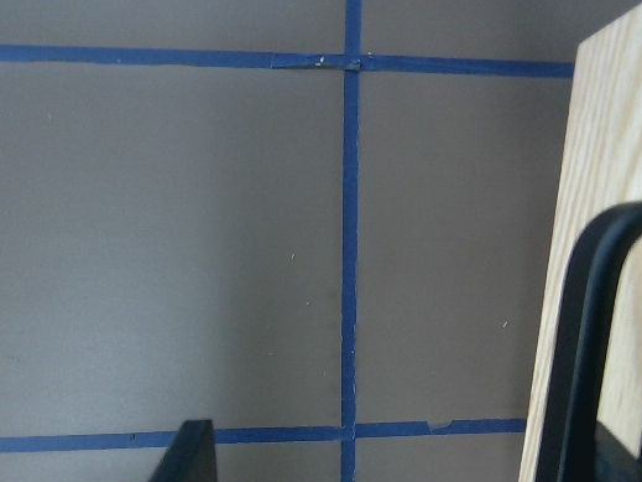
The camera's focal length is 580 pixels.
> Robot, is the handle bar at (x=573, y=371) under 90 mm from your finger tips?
Yes
